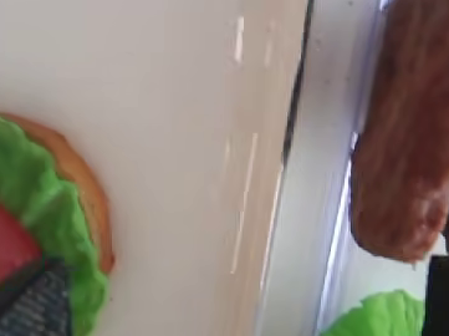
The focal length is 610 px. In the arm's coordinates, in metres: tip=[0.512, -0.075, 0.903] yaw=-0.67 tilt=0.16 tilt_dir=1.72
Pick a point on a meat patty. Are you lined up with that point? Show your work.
Meat patty: at (416, 138)
Going straight down, the gripper lands at: (278, 159)
Gap right in the picture: about 0.035 m
Gap up in the picture: about 0.028 m
Picture right, in the arm's axes = (cos(yaw), sin(yaw)) = (cos(-0.67), sin(-0.67)) = (0.784, -0.621)
Picture up, in the arm's axes = (-sin(yaw), cos(yaw)) = (0.621, 0.784)
Move = gap right * picture right + gap up * picture up = 0.035 * (0.784, -0.621) + 0.028 * (0.621, 0.784) = (0.045, 0.000) m
Target = tip + move = (0.512, -0.075) + (0.045, 0.000) = (0.557, -0.075) m
Length of the move = sqrt(0.045^2 + 0.000^2) = 0.045 m
Lined up (within 0.02 m)? 0.045 >= 0.02, so no
